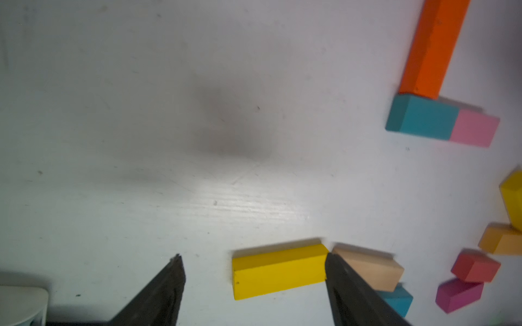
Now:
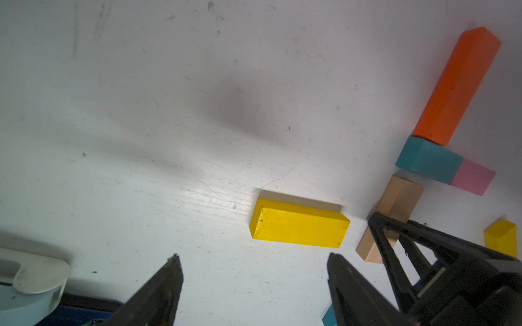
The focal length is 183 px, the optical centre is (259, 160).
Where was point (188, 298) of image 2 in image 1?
[185, 308]
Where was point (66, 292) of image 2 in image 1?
[50, 320]
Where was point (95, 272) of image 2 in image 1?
[78, 295]
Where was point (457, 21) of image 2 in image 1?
out of view
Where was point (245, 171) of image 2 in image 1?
[219, 163]
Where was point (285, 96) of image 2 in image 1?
[247, 74]
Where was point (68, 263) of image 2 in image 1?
[47, 290]
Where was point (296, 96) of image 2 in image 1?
[259, 71]
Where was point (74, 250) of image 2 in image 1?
[51, 276]
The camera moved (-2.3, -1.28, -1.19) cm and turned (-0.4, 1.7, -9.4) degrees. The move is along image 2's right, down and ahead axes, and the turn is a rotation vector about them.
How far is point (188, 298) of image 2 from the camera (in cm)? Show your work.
Match in image 1: (185, 308)
Lens distortion: small, but non-square pixels can throw off triangulation
Estimated depth ≈ 17.4 cm
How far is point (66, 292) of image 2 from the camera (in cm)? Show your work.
Match in image 1: (50, 320)
Lens distortion: small, but non-square pixels can throw off triangulation
Estimated depth ≈ 14.6 cm
